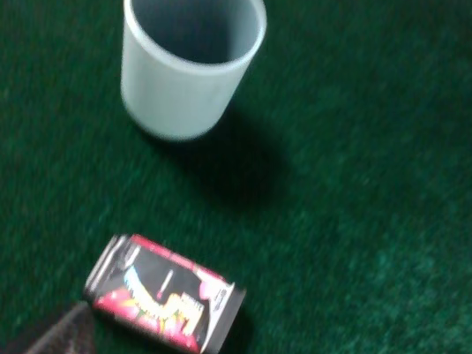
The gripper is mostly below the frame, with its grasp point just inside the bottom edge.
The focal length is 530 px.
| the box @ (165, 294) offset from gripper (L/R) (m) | left by 0.065 |
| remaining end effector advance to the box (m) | 0.143 |
